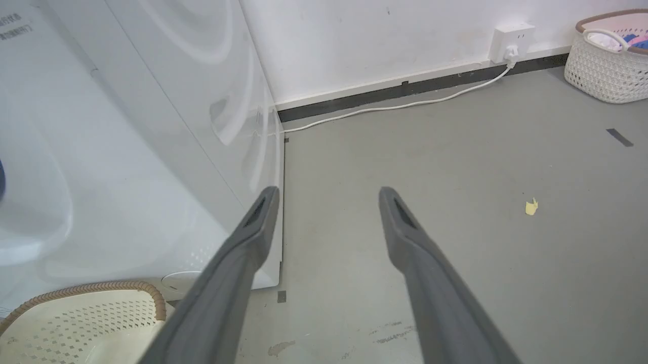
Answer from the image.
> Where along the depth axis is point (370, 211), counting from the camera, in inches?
21.3 inches
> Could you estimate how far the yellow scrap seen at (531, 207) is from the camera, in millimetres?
475 millimetres
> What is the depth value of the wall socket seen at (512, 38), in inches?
25.7 inches
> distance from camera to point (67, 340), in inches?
15.9 inches
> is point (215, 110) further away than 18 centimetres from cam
yes
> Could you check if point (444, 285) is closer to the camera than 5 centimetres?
no
